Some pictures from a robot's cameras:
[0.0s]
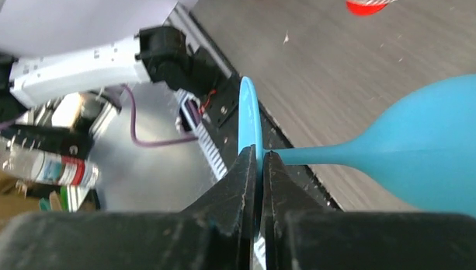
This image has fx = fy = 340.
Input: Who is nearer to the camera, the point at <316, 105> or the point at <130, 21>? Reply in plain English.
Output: Closer: the point at <316, 105>
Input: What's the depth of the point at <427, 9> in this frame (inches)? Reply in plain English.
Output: The point at <427, 9> sits about 14.6 inches away.
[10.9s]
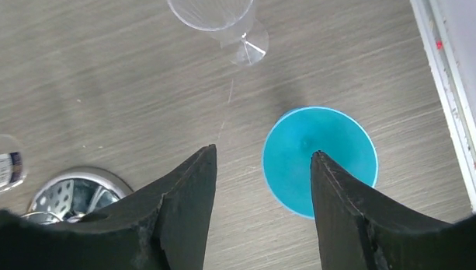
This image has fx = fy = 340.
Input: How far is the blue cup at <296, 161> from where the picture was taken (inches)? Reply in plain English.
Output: Roughly 10.1 inches from the viewpoint.
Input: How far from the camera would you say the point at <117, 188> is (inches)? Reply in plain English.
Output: Looks like 17.0 inches.
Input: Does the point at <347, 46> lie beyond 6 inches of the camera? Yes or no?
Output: yes
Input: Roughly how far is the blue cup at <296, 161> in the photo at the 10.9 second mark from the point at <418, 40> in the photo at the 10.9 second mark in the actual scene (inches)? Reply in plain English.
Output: 9.8 inches
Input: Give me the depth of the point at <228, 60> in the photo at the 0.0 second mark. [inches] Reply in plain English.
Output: About 24.5 inches from the camera.
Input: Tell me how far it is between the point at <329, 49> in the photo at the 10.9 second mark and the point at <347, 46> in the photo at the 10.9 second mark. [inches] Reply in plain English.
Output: Just about 0.9 inches.
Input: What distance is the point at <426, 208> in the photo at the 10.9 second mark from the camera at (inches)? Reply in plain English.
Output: Estimated at 15.6 inches.
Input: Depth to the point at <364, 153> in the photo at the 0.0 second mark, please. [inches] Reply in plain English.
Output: Close to 6.1 inches.
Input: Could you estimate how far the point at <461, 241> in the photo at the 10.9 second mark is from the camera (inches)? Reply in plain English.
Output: Looks like 1.5 inches.
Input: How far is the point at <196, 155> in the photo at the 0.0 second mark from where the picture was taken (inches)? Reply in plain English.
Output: Roughly 23.9 inches from the viewpoint.
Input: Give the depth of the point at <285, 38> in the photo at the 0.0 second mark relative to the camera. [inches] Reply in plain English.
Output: 20.9 inches from the camera.
